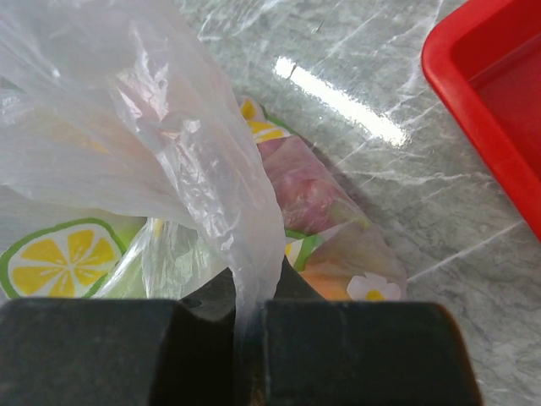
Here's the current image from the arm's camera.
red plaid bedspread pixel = No red plaid bedspread in this image
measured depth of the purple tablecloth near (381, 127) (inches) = Can't see any purple tablecloth
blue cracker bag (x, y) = Not in this picture
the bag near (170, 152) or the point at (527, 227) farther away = point at (527, 227)
